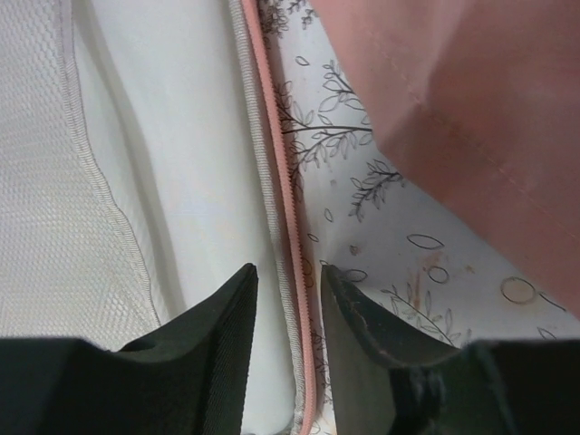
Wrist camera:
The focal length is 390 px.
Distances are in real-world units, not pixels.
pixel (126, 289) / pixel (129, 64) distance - 10 centimeters
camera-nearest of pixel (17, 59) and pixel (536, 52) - pixel (536, 52)
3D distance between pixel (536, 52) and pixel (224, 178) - 11 centimeters
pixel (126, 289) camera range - 19 centimeters
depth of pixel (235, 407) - 9 centimeters
